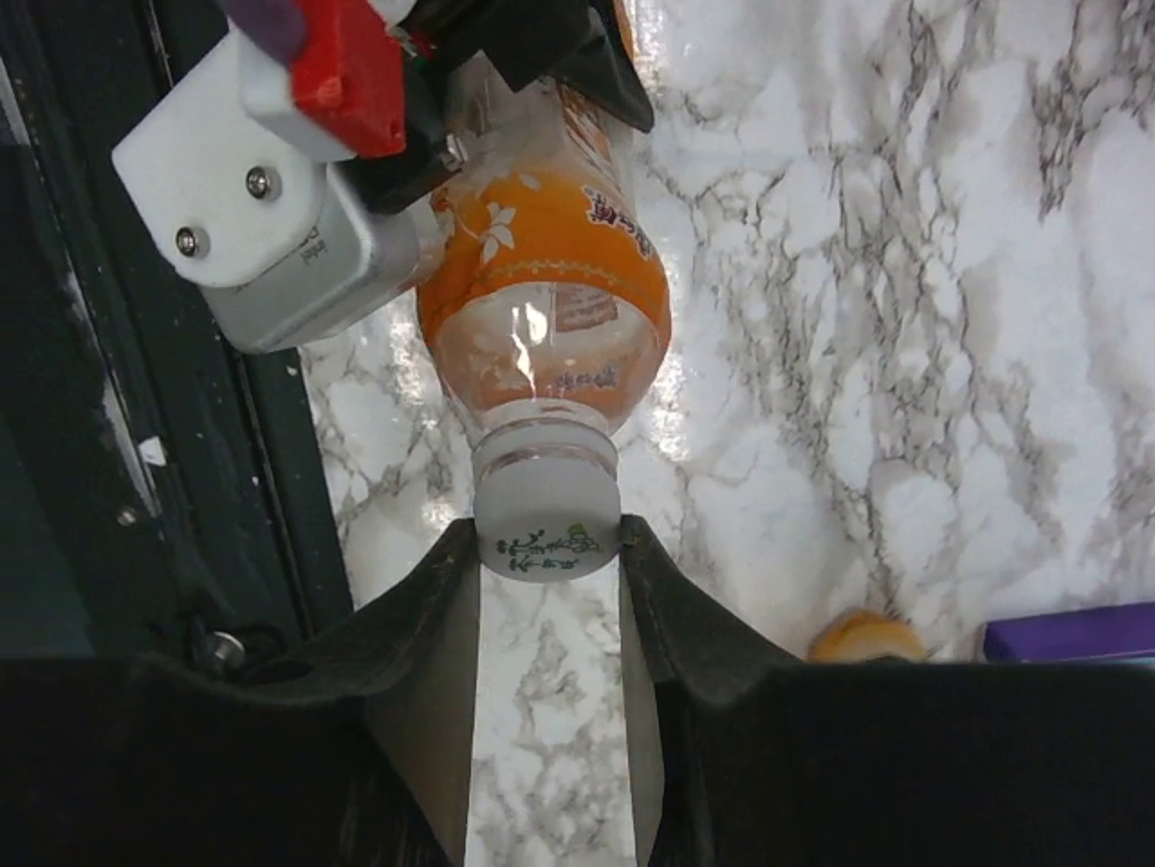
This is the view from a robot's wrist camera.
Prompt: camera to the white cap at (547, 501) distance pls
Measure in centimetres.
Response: ~13 centimetres.

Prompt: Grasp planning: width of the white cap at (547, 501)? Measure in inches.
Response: ~1 inch.

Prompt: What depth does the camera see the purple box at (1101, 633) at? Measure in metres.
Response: ~0.42 metres.

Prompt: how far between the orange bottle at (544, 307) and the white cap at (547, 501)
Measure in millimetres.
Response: ~44 millimetres.

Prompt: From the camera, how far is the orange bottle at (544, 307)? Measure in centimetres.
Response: ~15 centimetres.

